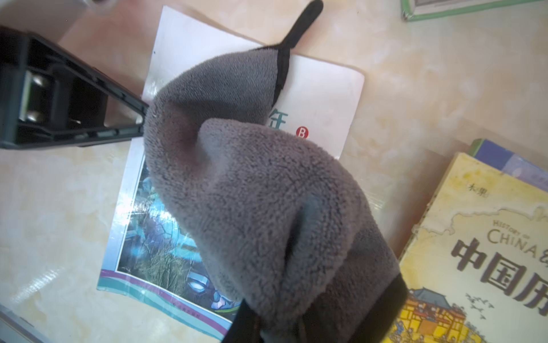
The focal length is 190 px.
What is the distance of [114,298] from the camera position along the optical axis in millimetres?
211

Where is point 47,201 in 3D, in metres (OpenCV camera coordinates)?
(-0.261, 0.035, 0.221)

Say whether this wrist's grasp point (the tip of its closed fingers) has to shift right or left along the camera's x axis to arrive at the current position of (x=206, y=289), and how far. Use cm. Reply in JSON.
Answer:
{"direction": "left", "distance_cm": 6.9}

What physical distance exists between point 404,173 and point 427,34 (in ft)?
0.375

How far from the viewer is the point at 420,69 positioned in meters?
0.168

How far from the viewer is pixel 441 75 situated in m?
0.166

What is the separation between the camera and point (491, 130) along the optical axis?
16.1 cm

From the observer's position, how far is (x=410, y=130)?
0.169m

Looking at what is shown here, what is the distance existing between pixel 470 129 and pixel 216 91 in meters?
0.212

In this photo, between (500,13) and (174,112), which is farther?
(500,13)

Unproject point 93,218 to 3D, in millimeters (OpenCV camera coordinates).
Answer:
(-200, 52, 213)

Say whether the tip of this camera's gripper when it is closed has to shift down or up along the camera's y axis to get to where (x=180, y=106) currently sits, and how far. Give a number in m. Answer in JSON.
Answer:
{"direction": "up", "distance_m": 0.089}

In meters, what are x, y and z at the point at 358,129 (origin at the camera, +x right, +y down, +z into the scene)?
(0.077, -0.033, 0.175)

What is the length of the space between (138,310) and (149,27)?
0.280 m

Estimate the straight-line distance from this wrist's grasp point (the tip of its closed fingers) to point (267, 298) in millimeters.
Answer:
37

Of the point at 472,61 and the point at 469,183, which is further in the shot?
the point at 472,61

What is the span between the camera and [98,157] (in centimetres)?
21.1

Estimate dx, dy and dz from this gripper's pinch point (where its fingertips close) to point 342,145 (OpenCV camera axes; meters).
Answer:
(0.063, -0.070, 0.081)

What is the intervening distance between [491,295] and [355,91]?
17.5 centimetres

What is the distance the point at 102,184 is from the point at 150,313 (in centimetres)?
14.1

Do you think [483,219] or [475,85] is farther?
[475,85]

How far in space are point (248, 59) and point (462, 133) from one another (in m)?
0.190

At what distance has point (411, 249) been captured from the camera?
14.3 cm

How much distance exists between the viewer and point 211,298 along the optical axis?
0.641 ft

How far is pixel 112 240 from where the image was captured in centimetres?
21.0
